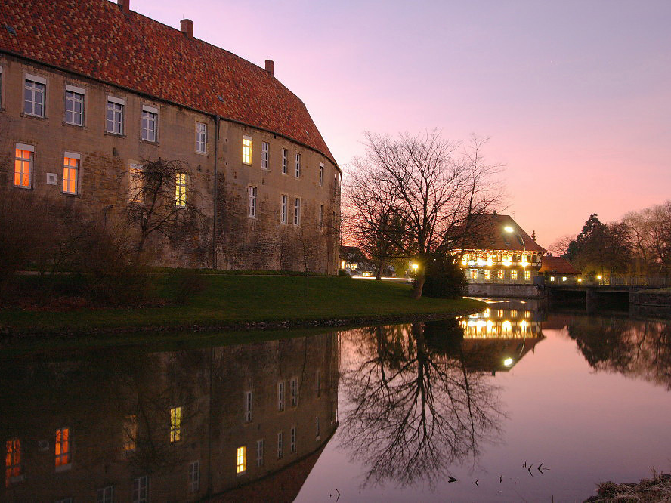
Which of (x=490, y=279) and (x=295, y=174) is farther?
(x=490, y=279)

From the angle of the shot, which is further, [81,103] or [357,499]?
[81,103]

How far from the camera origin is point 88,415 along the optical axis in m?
8.00

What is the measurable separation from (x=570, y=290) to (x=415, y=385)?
5169 centimetres

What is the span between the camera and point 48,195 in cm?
2506

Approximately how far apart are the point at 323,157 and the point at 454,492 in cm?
3913

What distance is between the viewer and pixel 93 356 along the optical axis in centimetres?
1292

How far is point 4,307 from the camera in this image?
1731 centimetres

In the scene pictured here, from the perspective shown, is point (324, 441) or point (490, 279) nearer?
point (324, 441)

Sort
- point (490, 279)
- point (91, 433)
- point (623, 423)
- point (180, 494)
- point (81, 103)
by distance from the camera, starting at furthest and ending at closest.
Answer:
point (490, 279) > point (81, 103) > point (623, 423) > point (91, 433) > point (180, 494)

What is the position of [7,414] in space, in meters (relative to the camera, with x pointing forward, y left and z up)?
(7.89, 4.47, -2.22)

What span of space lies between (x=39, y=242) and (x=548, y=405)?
15267 mm

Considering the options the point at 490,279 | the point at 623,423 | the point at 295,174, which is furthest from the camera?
the point at 490,279

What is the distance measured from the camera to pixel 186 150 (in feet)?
102

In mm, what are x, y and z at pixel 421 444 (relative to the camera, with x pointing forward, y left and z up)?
(7577, -1124, -2531)

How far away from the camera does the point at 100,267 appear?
19213 millimetres

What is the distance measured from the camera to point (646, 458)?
7.21m

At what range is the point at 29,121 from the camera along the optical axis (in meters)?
24.6

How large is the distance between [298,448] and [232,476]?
4.37 feet

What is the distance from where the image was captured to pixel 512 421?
8887 millimetres

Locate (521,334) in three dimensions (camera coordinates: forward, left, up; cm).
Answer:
(2274, -730, -326)

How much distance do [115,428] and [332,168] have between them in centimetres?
4065

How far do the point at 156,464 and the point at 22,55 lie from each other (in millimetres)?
23301
